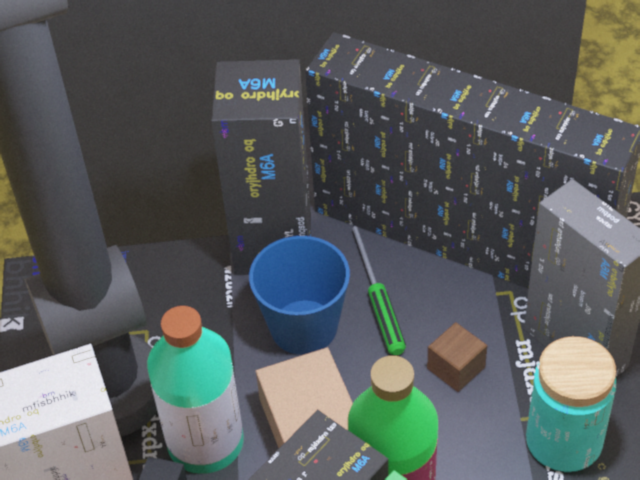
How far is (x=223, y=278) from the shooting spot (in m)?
1.262

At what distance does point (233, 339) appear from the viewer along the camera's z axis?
1216 millimetres

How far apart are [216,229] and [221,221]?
0.017 m

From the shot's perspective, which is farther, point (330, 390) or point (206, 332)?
point (330, 390)

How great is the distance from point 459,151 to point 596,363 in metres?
0.221

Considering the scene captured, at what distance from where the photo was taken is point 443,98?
113.5 cm

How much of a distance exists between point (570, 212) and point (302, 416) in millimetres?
275

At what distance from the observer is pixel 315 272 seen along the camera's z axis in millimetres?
1210

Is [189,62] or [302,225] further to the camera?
[189,62]

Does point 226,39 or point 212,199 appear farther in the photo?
point 212,199

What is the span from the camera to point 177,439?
3.590ft

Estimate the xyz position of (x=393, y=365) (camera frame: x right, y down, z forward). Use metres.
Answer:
(0.052, 0.088, 0.942)

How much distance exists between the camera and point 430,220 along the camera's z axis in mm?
1234

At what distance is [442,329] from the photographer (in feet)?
3.980

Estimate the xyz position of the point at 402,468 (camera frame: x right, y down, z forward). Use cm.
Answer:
(6.0, 16.6, 97.4)

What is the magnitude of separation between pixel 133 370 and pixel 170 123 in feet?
1.677

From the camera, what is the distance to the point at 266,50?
1514 millimetres
